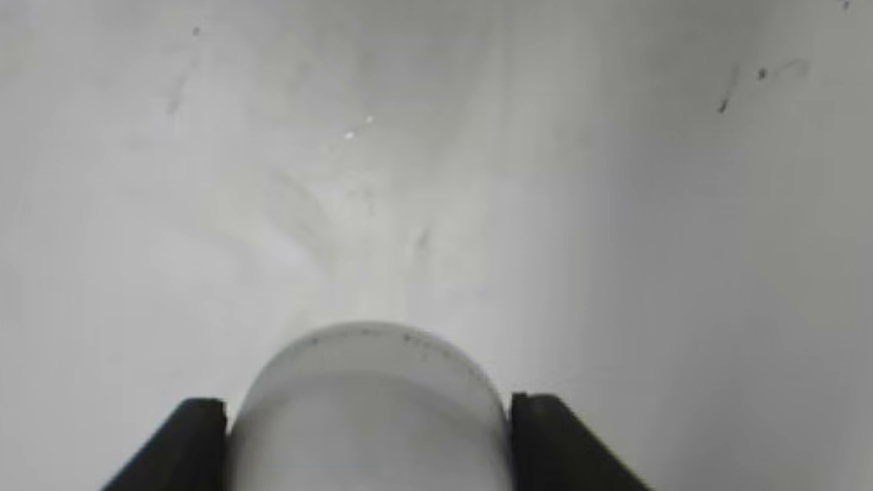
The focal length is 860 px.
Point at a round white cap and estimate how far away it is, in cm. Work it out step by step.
Pixel: (370, 488)
Endpoints: (228, 466), (511, 466)
Span in pixels = 511 - 228 = 283 px
Real span ≈ 3.7 cm
Depth = focal length · real span / span in pixels = 860 · 3.7 / 283 = 11.2 cm
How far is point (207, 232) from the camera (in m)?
0.20
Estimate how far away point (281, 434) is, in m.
0.11
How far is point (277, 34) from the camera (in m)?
0.18
